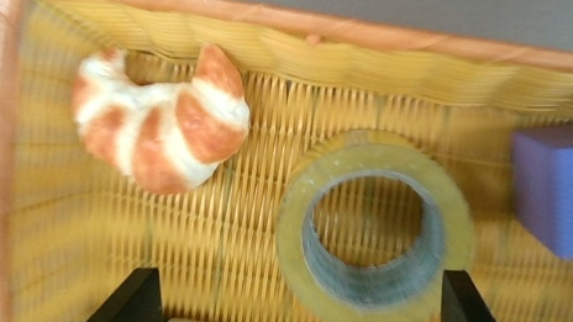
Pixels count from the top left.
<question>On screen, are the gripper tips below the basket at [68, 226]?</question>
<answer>Yes.</answer>
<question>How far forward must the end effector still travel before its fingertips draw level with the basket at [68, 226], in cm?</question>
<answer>About 13.1 cm.</answer>
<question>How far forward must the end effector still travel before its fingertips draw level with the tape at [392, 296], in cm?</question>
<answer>About 11.2 cm.</answer>
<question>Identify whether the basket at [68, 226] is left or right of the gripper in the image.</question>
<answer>I'm going with left.</answer>
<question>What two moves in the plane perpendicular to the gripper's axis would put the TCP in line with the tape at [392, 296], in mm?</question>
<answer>Shift 46 mm right and 53 mm down.</answer>
